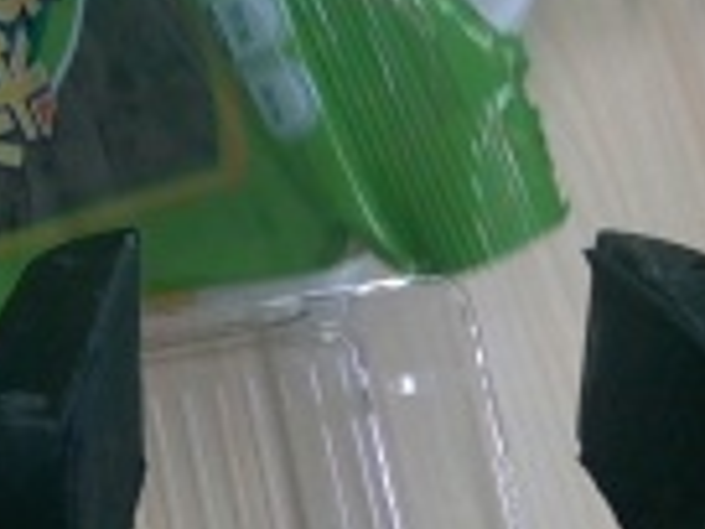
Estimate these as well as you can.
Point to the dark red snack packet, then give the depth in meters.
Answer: Not visible.
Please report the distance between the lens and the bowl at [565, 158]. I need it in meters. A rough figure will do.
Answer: Not visible.
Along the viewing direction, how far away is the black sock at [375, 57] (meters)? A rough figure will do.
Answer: Not found.
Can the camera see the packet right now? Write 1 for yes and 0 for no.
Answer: 1
